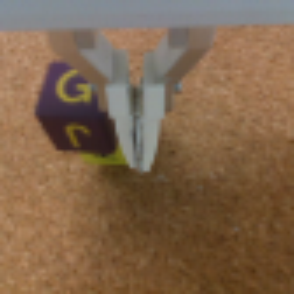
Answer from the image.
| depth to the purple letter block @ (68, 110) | 176 mm |
